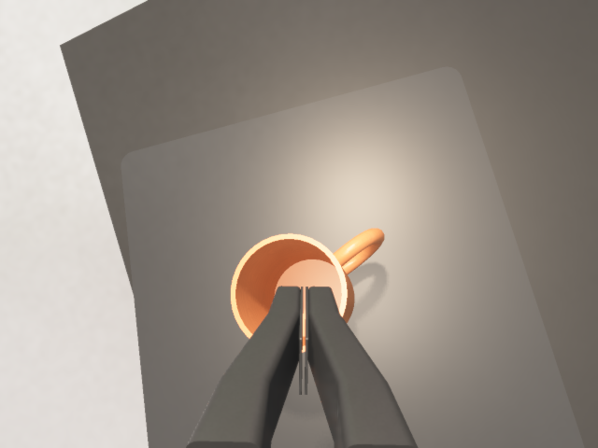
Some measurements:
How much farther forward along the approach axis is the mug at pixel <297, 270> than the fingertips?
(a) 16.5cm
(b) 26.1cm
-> (a) 16.5cm
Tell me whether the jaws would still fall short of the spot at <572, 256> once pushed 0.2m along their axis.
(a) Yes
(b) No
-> (b) No
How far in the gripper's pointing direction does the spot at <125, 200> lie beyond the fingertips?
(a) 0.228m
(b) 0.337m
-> (a) 0.228m
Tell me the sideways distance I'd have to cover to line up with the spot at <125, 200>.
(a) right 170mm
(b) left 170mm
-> (b) left 170mm
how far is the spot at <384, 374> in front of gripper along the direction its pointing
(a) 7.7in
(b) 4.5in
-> (b) 4.5in
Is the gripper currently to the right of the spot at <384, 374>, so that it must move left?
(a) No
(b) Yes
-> (a) No
